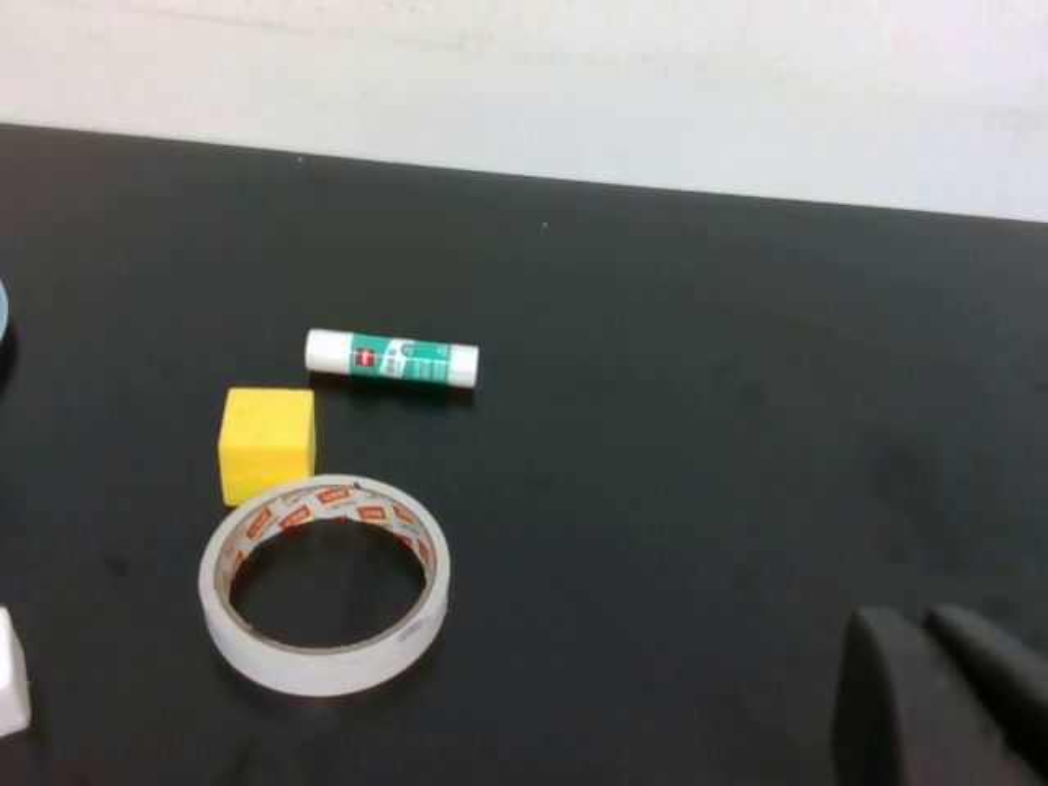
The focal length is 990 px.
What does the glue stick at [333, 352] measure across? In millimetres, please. 22 millimetres
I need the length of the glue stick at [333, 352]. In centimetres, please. 8.7 centimetres
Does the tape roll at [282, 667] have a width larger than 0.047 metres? yes
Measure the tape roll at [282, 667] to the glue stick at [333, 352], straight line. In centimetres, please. 18.7 centimetres
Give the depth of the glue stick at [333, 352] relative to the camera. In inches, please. 19.9 inches
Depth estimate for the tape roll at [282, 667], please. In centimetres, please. 36.5 centimetres
